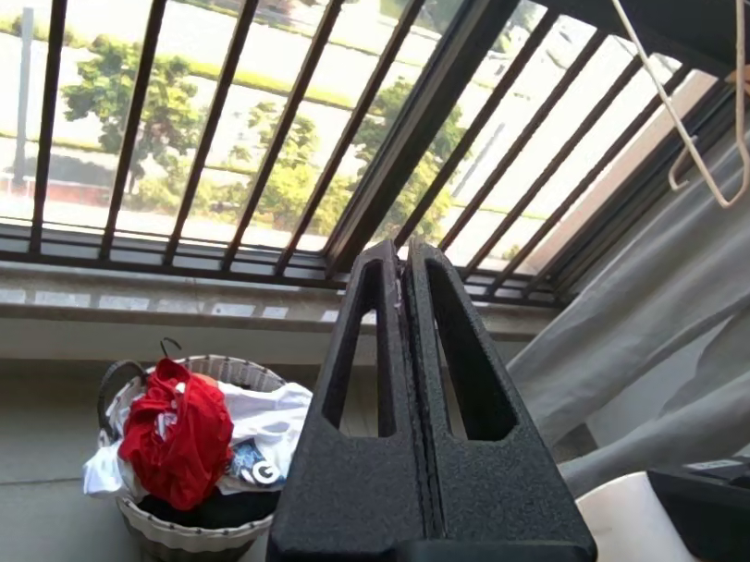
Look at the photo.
width across the red garment @ column 179, row 463 (inches):
8
lens-to-laundry basket @ column 200, row 551 distance (inches):
41
the red garment @ column 179, row 463 z-depth (inches):
38
